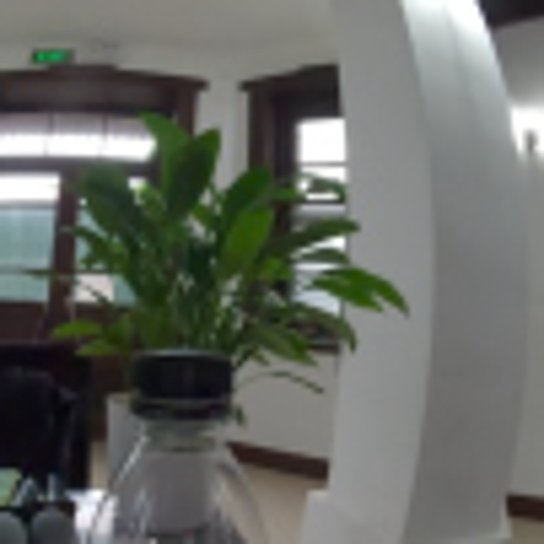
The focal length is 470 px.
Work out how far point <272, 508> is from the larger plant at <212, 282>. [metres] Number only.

2.196

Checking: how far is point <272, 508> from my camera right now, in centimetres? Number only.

239.4

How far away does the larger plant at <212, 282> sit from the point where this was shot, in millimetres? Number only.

618

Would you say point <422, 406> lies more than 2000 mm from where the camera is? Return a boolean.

False

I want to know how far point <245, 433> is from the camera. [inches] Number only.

135.3

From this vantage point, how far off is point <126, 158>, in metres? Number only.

3.839

